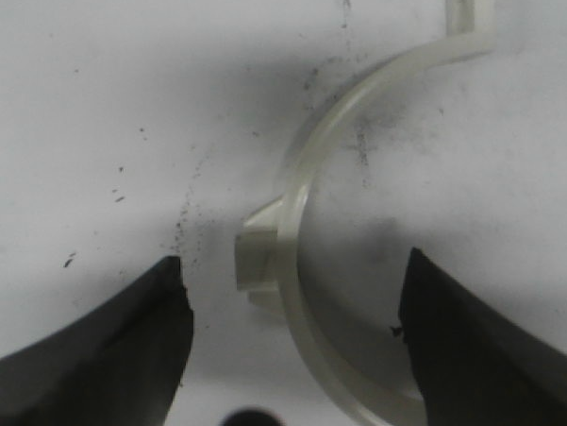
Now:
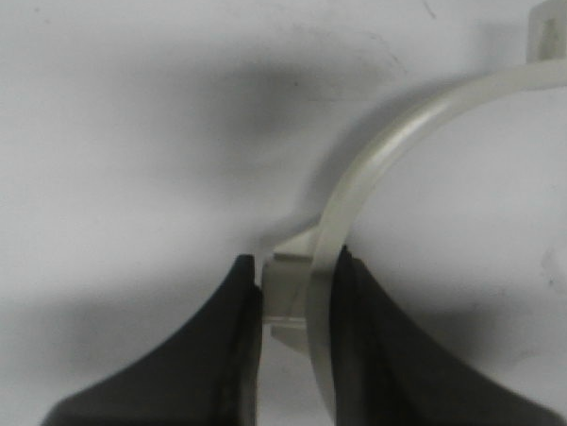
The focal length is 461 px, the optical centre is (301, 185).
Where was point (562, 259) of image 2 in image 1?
out of view
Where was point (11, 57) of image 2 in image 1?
out of view
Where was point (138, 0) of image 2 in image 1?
out of view
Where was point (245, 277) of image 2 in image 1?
on the gripper
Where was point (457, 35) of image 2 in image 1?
out of view
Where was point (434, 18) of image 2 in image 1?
out of view
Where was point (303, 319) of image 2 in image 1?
moved
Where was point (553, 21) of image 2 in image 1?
moved
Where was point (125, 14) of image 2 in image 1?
out of view
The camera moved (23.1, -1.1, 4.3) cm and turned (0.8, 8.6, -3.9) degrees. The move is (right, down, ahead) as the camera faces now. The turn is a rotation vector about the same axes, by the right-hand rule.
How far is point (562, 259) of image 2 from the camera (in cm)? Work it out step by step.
In image 1: out of view, so can't triangulate
Estimated depth ~ 15.7 cm
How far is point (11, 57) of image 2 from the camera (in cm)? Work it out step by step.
In image 1: out of view, so can't triangulate
Estimated depth ~ 12.4 cm
